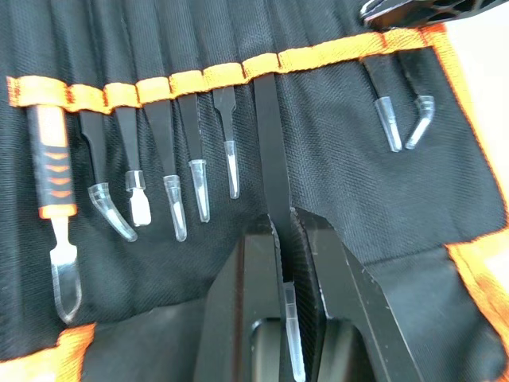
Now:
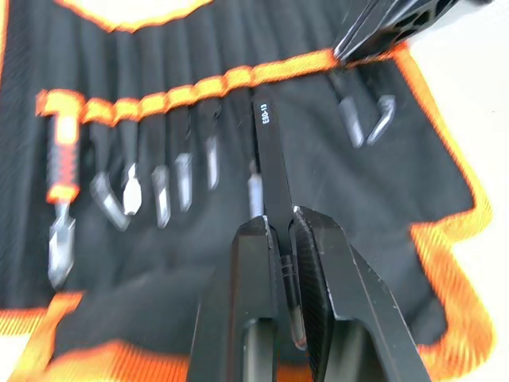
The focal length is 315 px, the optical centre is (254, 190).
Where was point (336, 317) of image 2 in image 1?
on the gripper
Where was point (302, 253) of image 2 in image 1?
on the gripper
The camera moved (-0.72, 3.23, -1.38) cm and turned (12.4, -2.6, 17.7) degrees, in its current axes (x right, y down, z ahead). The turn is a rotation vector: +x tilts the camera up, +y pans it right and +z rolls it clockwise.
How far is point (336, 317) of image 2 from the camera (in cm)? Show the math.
In image 1: it moves with the camera, so can't triangulate
Depth by eye ≈ 5.7 cm
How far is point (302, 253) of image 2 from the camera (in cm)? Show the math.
In image 1: it moves with the camera, so can't triangulate
Depth by eye ≈ 7.8 cm
